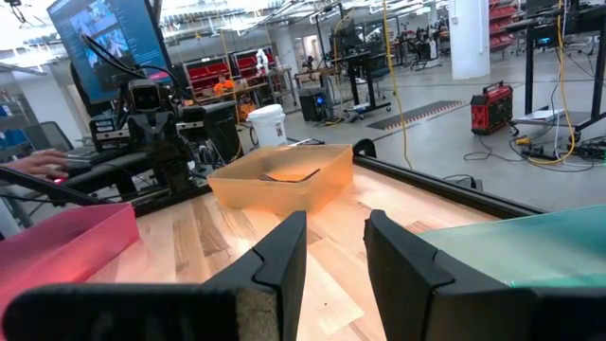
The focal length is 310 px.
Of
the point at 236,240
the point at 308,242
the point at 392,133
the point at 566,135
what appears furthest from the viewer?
the point at 392,133

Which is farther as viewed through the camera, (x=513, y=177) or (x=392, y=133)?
(x=392, y=133)

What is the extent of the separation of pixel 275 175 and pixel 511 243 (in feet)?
1.810

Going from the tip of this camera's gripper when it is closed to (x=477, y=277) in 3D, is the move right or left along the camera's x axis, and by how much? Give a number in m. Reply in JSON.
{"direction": "right", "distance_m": 0.024}

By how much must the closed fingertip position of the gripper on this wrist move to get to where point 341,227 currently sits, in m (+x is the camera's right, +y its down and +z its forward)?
(0.039, 0.059, 0.317)

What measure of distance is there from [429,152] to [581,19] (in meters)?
1.453

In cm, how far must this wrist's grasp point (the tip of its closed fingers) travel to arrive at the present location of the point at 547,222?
26.1

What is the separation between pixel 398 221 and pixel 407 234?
34.9 cm

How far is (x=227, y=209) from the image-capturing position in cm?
61.6

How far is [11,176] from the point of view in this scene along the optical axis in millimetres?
600

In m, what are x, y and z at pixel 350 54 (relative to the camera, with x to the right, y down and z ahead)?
(0.666, -1.748, 4.510)

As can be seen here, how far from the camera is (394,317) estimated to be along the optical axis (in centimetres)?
7.7

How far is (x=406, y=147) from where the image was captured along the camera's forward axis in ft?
10.794

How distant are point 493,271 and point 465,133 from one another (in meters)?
3.469

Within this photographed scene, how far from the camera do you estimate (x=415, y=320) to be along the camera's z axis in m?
0.066

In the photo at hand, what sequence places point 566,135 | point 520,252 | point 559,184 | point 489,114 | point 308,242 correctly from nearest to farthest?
1. point 520,252
2. point 308,242
3. point 559,184
4. point 566,135
5. point 489,114

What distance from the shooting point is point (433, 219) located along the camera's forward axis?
1.310ft

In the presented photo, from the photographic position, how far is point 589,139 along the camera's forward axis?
240.5 centimetres

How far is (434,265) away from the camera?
2.60 inches

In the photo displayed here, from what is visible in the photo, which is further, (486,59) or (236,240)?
(486,59)

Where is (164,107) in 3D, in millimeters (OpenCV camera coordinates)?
(-266, -122, 570)

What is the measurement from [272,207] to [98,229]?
29.3cm

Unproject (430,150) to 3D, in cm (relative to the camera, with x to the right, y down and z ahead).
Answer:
(125.3, -22.4, 306.2)

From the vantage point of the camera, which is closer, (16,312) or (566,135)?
(16,312)

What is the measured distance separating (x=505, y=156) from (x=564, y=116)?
2.342ft

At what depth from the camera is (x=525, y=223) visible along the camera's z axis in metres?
0.276

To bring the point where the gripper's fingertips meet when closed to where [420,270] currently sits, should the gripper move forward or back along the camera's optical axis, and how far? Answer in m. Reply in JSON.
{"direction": "back", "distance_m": 0.045}
